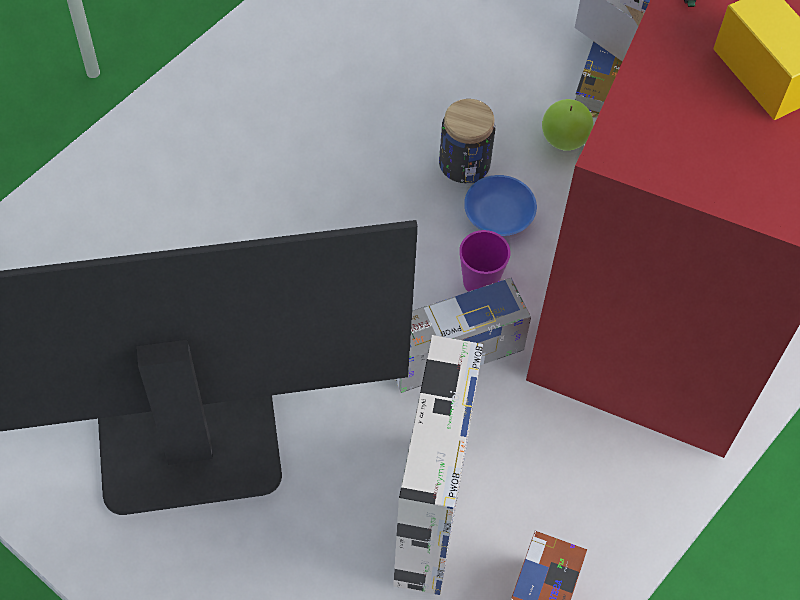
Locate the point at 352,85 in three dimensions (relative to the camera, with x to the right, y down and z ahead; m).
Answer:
(-0.069, -0.312, 2.053)

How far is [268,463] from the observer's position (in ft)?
5.736

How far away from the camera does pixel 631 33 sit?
1990 mm

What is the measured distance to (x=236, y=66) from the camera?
2.065m

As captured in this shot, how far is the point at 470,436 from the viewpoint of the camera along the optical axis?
1784 millimetres

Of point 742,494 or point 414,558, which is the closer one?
point 414,558

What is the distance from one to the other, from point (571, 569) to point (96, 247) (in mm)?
777

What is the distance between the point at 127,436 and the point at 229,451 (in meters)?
0.130

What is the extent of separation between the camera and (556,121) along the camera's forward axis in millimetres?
1956

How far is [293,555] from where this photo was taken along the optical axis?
170.1 centimetres

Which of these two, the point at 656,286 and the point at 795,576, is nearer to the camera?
the point at 656,286

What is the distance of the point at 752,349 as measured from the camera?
1545mm

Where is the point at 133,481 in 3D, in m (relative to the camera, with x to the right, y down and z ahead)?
(-0.327, 0.223, 1.732)

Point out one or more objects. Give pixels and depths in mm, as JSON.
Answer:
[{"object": "bowl", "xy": [500, 205], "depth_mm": 1952}, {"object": "cup", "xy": [483, 258], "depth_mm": 1886}]

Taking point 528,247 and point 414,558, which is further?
point 528,247

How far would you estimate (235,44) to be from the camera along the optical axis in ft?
6.842

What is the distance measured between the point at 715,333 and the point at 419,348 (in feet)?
1.233

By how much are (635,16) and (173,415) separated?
2.809 feet
